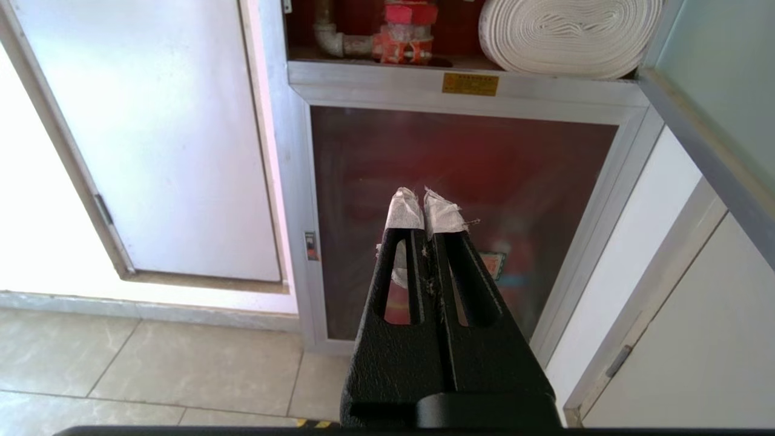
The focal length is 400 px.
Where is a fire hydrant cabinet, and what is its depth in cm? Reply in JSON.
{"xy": [460, 82], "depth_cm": 67.4}
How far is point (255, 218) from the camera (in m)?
1.160
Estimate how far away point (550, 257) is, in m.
0.901
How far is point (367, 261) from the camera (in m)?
0.938
